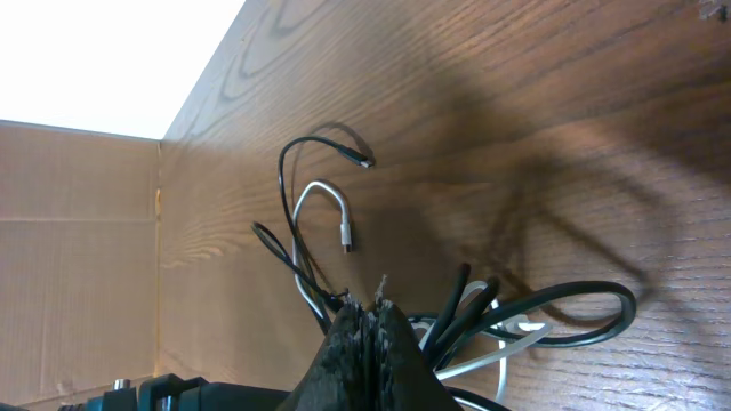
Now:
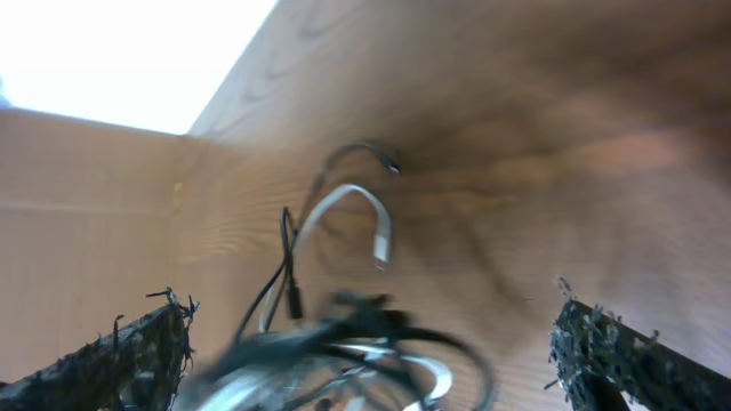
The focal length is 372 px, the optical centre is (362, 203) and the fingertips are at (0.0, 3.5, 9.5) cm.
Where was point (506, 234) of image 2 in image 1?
[476, 221]
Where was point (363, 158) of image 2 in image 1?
[334, 153]
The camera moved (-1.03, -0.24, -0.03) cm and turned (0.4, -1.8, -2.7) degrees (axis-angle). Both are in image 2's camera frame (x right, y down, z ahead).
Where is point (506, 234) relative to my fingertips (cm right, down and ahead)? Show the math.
In image 1: (476, 221)
Lens distortion: small
Corrected for the turn = (476, 221) rotated by (-0.4, 1.8, 2.7) degrees = (488, 229)
Disparity in x = 488 - 506 = -18 px
Pixels from centre = 488 - 362 = 126 px
Depth = (focal length * move right - pixels from centre * move ahead) / disparity = (372 * (-1.03) - 126 * (-0.03)) / (-18) = (-383.16 - (-3.78)) / (-18) = -379.38 / (-18) = 21.1 cm
Right of the camera = (x - centre x) * depth / focal length = (506 - 362) * 21.1 / 372 = 8.2 cm
Down from the camera = (y - centre y) * depth / focal length = (234 - 203) * 21.1 / 372 = 1.8 cm
Offset = (right, down, depth) - fingertips = (8.2, 1.8, 21.1) - (0.0, 3.5, 9.5) = (8.2, -1.7, 11.6) cm
Is that point where the fingertips would close? no
